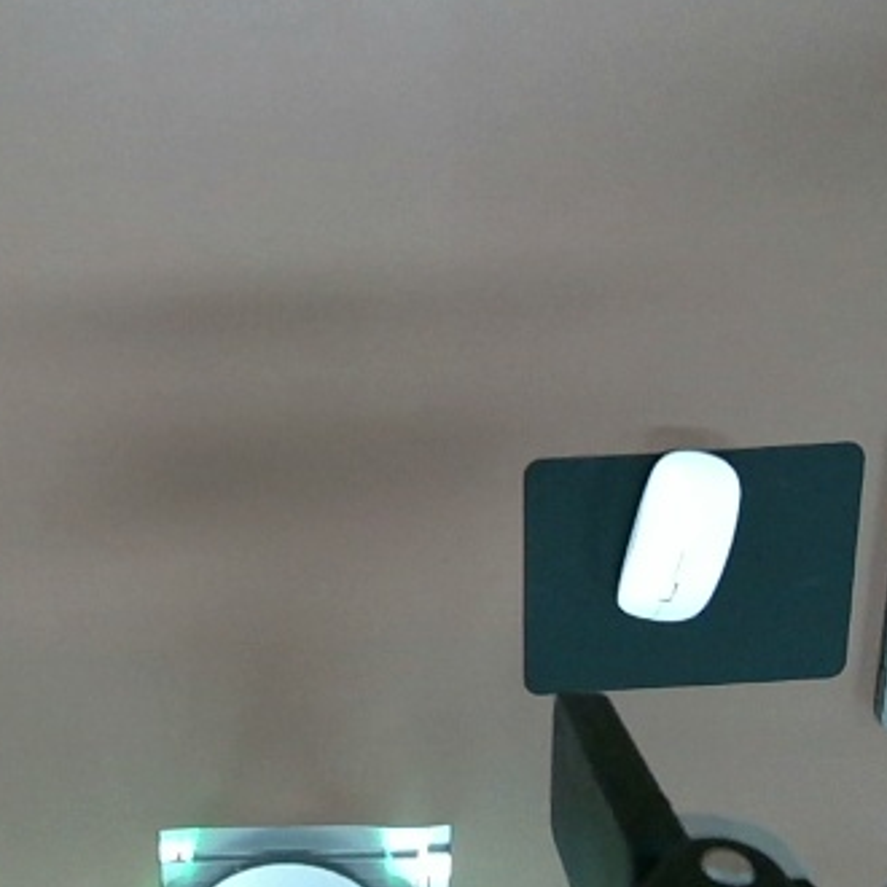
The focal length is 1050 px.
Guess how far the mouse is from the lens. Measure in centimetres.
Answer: 62 cm.
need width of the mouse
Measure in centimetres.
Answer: 6 cm.
